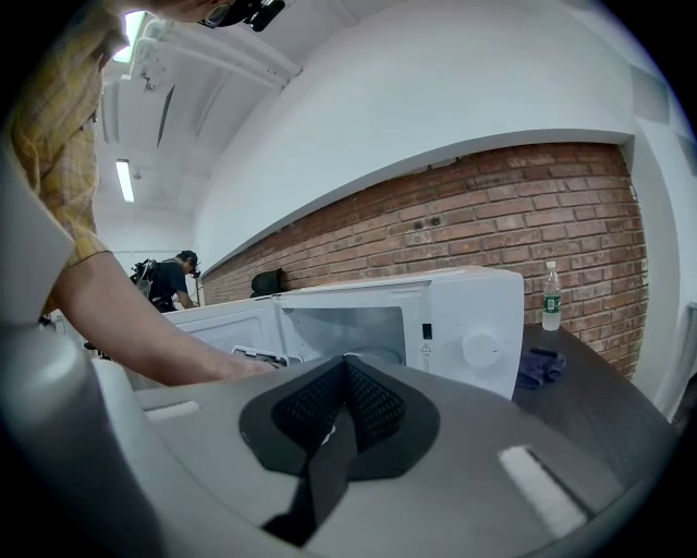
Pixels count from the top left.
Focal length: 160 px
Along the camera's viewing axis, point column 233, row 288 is 181.6cm out.
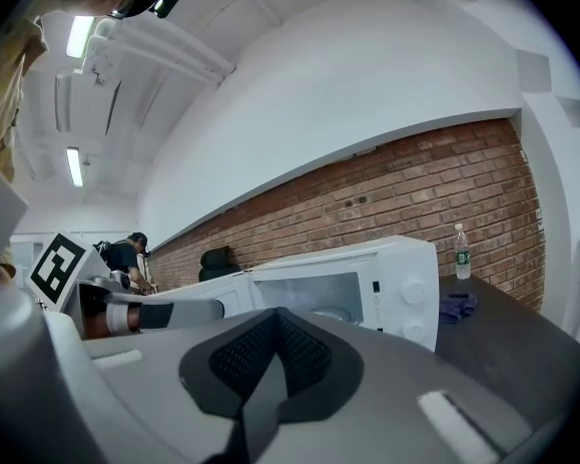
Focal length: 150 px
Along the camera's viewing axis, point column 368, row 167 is 69.0cm out.
